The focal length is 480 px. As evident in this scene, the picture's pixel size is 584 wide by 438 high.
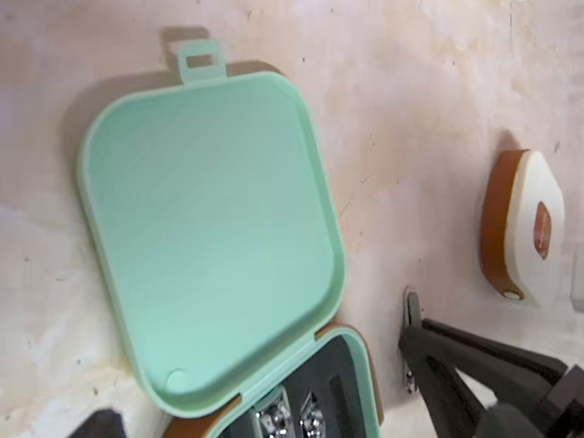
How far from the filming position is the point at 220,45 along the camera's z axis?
0.595 feet

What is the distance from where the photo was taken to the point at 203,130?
17.9 cm

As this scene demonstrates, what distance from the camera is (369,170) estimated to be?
0.855 ft

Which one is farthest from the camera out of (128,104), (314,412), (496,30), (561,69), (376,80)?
(561,69)

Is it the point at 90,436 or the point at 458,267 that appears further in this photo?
the point at 458,267

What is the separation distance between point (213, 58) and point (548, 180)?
33.3cm

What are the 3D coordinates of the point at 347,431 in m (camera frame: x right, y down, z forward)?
(0.026, 0.092, 0.236)

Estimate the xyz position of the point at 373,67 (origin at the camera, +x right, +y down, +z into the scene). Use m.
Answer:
(0.046, -0.080, 0.259)

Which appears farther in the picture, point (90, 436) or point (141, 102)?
point (141, 102)

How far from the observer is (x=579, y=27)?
0.57 meters

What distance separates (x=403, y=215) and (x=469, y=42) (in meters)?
0.15

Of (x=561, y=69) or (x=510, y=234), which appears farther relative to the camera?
(x=561, y=69)

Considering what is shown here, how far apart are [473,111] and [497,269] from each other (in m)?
0.11

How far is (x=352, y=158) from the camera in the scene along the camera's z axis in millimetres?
250

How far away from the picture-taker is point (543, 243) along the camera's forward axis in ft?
1.28

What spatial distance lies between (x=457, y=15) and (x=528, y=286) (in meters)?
0.20

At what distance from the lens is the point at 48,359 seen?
148mm

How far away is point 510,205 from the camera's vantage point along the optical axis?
0.36 meters

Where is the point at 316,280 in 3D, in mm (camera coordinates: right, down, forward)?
(11, 25, 223)

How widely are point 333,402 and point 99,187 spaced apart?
0.458ft

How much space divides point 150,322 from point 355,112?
14.4 centimetres

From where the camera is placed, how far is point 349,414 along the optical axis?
0.775 feet

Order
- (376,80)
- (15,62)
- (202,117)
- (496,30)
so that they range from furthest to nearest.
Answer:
(496,30), (376,80), (202,117), (15,62)
